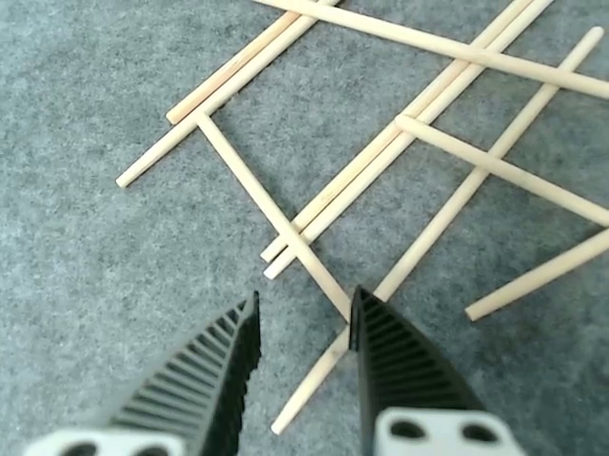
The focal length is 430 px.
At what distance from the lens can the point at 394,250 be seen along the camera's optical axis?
16.3 centimetres

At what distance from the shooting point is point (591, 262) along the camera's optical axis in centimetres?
15.1

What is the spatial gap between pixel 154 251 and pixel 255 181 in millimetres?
50

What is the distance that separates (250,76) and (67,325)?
0.416ft

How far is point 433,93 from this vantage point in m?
0.171

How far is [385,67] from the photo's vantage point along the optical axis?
0.179 meters

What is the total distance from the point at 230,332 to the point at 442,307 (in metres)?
0.083

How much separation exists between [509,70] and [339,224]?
90mm

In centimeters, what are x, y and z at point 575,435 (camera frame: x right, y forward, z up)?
(8.9, 14.0, -6.8)

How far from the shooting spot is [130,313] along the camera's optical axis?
17.0 cm

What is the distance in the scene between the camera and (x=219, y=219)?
0.174m

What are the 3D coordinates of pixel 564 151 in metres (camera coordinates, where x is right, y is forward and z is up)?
(0.098, 0.162, 0.029)

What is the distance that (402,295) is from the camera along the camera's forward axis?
0.521 feet

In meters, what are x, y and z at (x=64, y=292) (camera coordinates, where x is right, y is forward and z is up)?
(-0.097, 0.176, -0.026)

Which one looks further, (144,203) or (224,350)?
(144,203)

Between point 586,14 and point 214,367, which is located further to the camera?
point 586,14

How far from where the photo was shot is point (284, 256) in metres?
0.164

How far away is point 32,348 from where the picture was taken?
17.2 cm

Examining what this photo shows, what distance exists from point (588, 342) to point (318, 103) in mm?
133

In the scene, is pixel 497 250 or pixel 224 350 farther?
pixel 497 250

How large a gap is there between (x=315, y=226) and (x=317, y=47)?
8.0 centimetres
